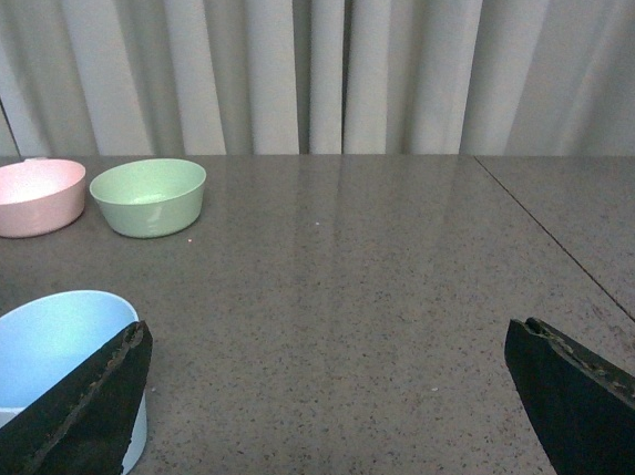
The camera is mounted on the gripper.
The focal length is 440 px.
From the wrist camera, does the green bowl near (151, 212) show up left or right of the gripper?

left

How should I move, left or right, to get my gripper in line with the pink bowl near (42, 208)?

left

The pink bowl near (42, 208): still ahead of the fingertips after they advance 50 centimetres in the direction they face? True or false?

false

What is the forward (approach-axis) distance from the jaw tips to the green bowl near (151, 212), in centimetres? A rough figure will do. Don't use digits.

twenty-nine centimetres

